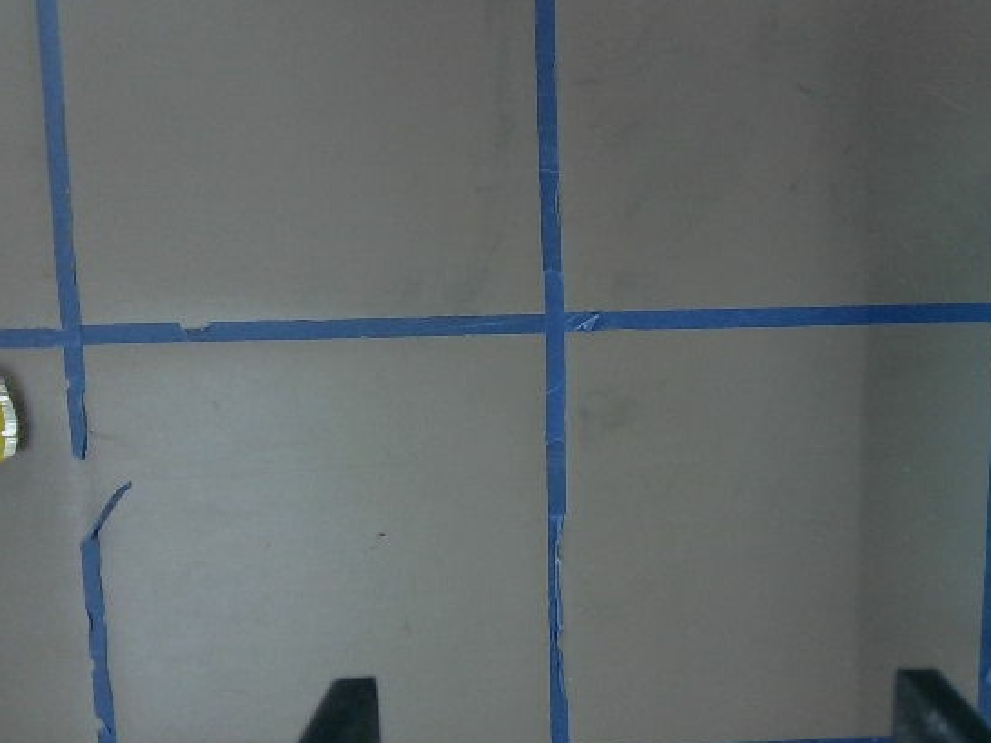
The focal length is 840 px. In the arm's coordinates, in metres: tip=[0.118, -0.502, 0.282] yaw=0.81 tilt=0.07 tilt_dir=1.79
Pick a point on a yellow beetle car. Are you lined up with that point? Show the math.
Yellow beetle car: at (2, 427)
Spot straight below the gripper: (573, 466)
Error right in the image: about -0.286 m
Error up in the image: about 0.030 m
Image right, in the arm's axes = (cos(yaw), sin(yaw)) = (cos(0.81), sin(0.81)) = (0.689, 0.724)
Image up, in the arm's axes = (-sin(yaw), cos(yaw)) = (-0.724, 0.689)
Move = error right * image right + error up * image up = -0.286 * (0.689, 0.724) + 0.030 * (-0.724, 0.689) = (-0.219, -0.186) m
New position = tip + move = (0.118, -0.502) + (-0.219, -0.186) = (-0.101, -0.688) m
Distance to move = sqrt((-0.219)^2 + (-0.186)^2) = 0.287 m
Lined up (within 0.02 m)? 0.287 >= 0.02, so no
